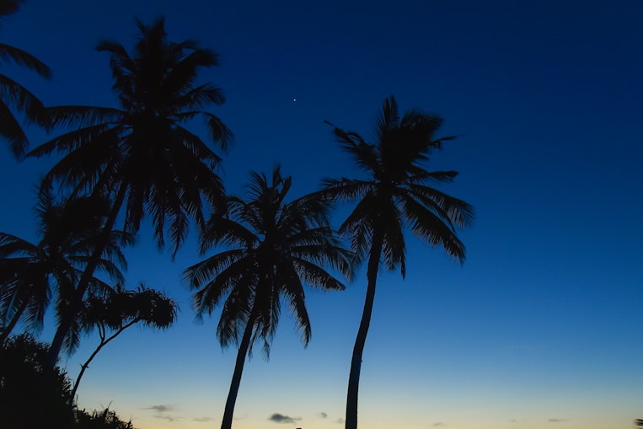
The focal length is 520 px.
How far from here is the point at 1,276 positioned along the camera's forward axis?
22.8 m

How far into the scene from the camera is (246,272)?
2057 centimetres

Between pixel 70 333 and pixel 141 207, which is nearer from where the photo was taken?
pixel 141 207

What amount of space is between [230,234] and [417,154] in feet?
26.7

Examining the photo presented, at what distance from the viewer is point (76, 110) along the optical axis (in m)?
17.8

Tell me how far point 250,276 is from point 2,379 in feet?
28.6

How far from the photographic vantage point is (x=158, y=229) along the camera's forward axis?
18061 millimetres

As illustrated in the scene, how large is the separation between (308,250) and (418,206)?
17.3 feet

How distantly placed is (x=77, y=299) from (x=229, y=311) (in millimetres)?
5688

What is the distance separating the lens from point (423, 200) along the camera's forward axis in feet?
60.1

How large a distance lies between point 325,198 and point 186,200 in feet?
16.1

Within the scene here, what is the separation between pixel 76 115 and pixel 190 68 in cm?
412

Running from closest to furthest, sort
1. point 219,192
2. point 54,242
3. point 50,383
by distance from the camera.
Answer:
point 50,383 < point 219,192 < point 54,242

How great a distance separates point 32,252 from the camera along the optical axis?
78.2 feet

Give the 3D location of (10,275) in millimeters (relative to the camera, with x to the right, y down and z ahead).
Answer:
(-13597, 2682, 23011)

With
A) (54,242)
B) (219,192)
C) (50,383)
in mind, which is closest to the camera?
(50,383)

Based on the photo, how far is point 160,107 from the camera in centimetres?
1866

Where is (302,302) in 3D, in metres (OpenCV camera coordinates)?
(-0.71, 3.42, 19.99)

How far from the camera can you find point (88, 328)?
24.0 metres

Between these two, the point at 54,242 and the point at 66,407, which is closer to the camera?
the point at 66,407

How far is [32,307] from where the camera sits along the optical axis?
79.2ft

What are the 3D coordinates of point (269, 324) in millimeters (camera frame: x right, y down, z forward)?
(-2077, 4387, 20506)

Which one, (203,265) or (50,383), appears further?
(203,265)
